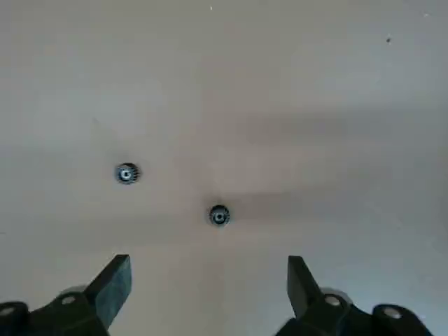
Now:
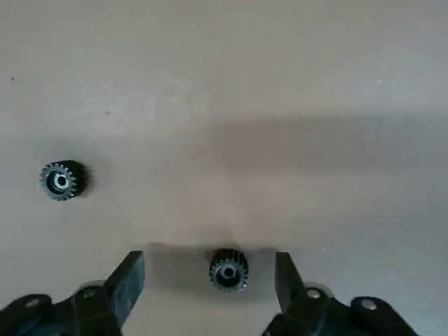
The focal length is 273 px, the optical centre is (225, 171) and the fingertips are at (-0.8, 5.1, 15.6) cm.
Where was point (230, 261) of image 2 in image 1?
[220, 211]
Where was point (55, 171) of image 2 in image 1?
[123, 169]
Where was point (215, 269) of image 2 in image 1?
[212, 215]
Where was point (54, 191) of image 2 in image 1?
[123, 180]
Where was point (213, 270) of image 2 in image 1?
[211, 215]
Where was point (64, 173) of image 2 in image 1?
[128, 169]
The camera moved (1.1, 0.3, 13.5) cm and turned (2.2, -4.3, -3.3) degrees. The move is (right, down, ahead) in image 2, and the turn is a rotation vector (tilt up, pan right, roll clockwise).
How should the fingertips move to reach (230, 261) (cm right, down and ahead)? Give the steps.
Same point in image 1: (220, 211)
Lens distortion: small
With the camera's turn undone = (220, 211) rotated by (-2.2, 4.3, 3.3) degrees = (238, 222)
Parallax in y = 222 − 261 = -39 px
Pixels from centre = 222 − 171 = 51 px
Depth = (focal length × move down − pixels from centre × move ahead) ÷ parallax = (273 × 0.3 − 51 × 13.5) ÷ (-39) = (81.9 − 688.5) ÷ (-39) = -606.6 ÷ (-39) = 15.6 cm
Right of the camera = (x − centre x) × depth ÷ focal length = (230 − 225) × 15.6 ÷ 273 = 0.3 cm
Down from the camera = (y − centre y) × depth ÷ focal length = (261 − 171) × 15.6 ÷ 273 = 5.1 cm
Offset = (right, down, depth) − fingertips = (0.3, 5.1, 15.6) − (-0.8, 5.1, 15.6) = (1.1, 0.0, 0.0) cm
If I closed now, would that point be between the fingertips? yes
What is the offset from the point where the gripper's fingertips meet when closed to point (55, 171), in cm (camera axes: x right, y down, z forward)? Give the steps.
Same point in image 1: (123, 169)
Lens distortion: small
With the camera's turn undone = (123, 169) rotated by (-2.2, 4.3, 3.3) degrees = (146, 174)
Parallax in x = 146 − 55 = 91 px
Pixels from centre = 146 − 225 = -79 px
Depth = (focal length × move right − pixels from centre × move ahead) ÷ parallax = (273 × 1.1 − (-79) × 13.5) ÷ 91 = (300.3 − (-1066.5)) ÷ 91 = 1366.8 ÷ 91 = 15.0 cm
Right of the camera = (x − centre x) × depth ÷ focal length = (55 − 225) × 15.0 ÷ 273 = -9.3 cm
Down from the camera = (y − centre y) × depth ÷ focal length = (171 − 171) × 15.0 ÷ 273 = 0.0 cm
Offset = (right, down, depth) − fingertips = (-9.3, 0.0, 15.0) − (-0.8, 5.1, 15.6) = (-8.5, -5.1, -0.6) cm
If I closed now, would that point be between the fingertips? no
